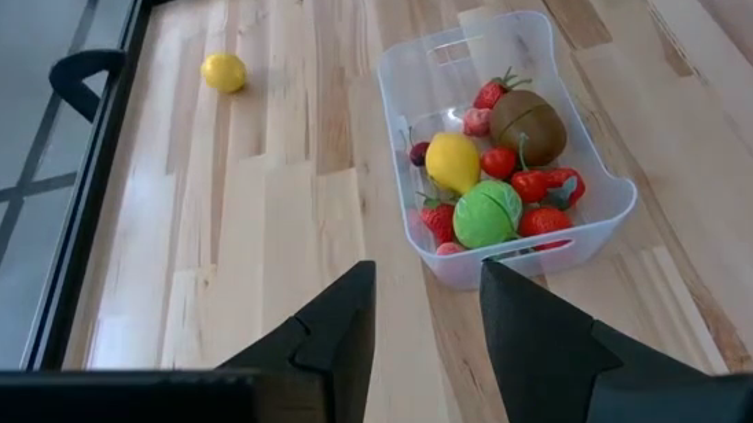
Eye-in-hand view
> To drag the brown kiwi at (522, 114) away from the centre of the photo, which way should it be pulled, left or right?
right
> With only the camera's flash lighting them and equally reflective surfaces, which should I tell someone will look dimmer, the toy produce at (489, 205) or the yellow toy lemon at (223, 70)?
the yellow toy lemon
> If the only one of the toy produce at (489, 205) and the yellow toy lemon at (223, 70) left unmoved is the one nearest the lens, is the toy produce at (489, 205) left unmoved?
yes
> Which way would a fan aimed from the yellow toy lemon at (223, 70) at the brown kiwi at (522, 114) push the air, right or left as seen by the camera?
right
> Picture a shutter sliding up over the image from the bottom. Which gets covered first: the toy produce at (489, 205) or the yellow toy lemon at (223, 70)?
the toy produce
